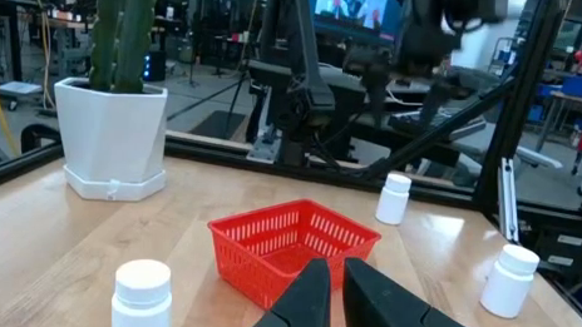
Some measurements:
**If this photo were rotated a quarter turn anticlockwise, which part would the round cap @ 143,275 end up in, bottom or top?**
Bottom

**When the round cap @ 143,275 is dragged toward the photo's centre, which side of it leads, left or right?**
Right

